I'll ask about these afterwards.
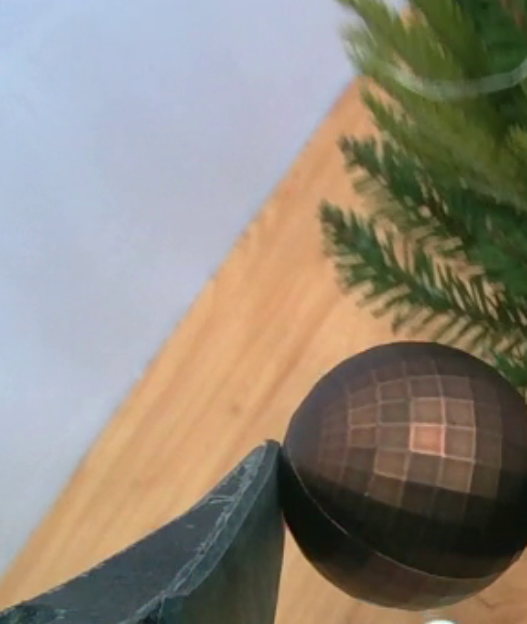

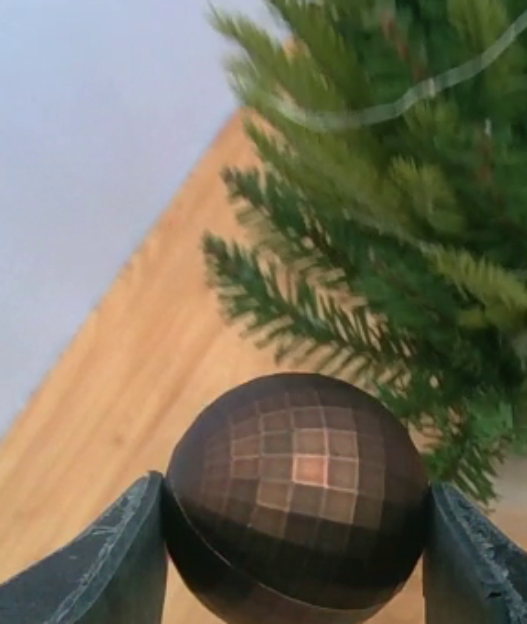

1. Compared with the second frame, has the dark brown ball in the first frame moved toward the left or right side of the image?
Right
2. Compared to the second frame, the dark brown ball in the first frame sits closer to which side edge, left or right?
Right
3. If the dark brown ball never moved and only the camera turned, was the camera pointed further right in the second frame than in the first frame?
Yes
